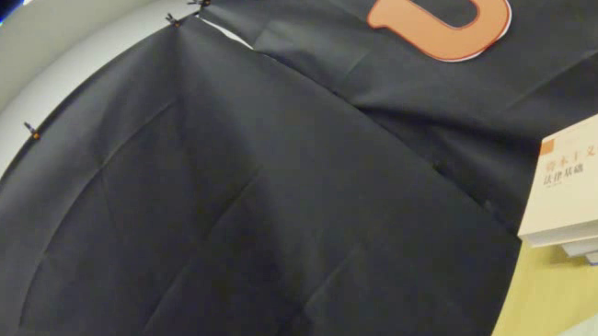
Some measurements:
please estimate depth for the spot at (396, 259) 755 millimeters from the camera.
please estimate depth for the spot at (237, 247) 775 millimeters from the camera.
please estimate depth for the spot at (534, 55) 478 millimeters from the camera.
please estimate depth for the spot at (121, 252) 688 millimeters from the camera.
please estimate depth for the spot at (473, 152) 769 millimeters from the camera.
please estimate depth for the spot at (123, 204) 759 millimeters from the camera.
